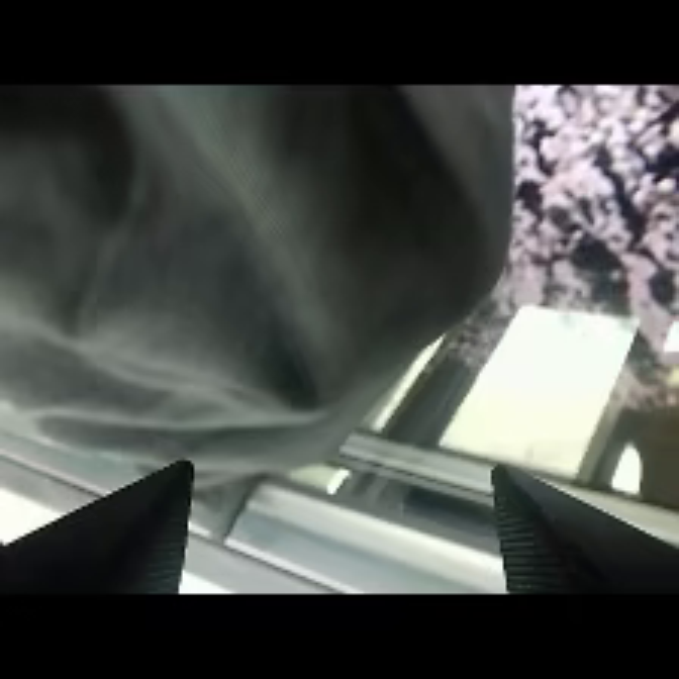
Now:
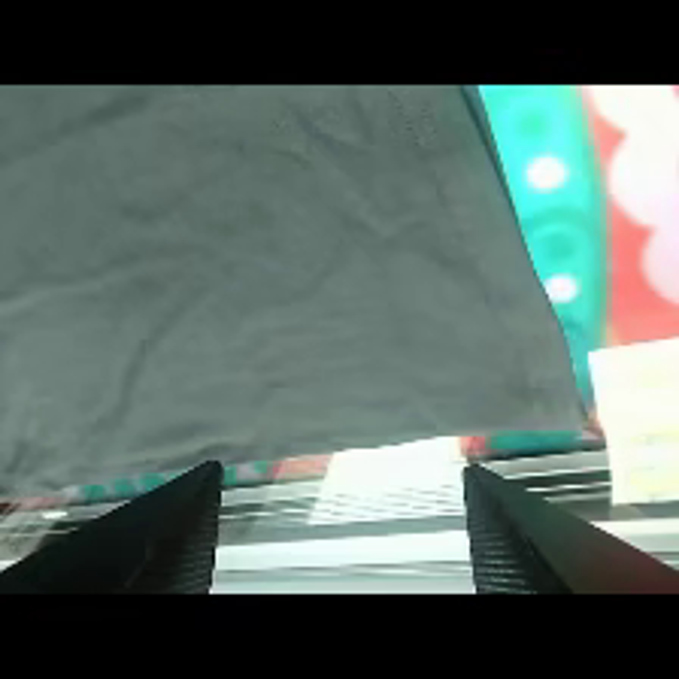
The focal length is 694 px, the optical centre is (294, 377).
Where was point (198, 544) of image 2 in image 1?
on the gripper
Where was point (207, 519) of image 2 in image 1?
on the gripper
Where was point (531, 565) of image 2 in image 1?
on the gripper
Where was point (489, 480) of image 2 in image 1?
on the gripper
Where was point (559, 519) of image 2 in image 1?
on the gripper
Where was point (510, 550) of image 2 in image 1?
on the gripper
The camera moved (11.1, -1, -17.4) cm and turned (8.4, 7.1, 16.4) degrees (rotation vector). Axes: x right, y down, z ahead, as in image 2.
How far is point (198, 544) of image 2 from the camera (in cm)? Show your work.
Same point in image 1: it moves with the camera, so can't triangulate
Depth by eye ≈ 15.2 cm
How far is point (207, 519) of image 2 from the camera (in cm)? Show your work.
Same point in image 1: it moves with the camera, so can't triangulate
Depth by eye ≈ 15.6 cm
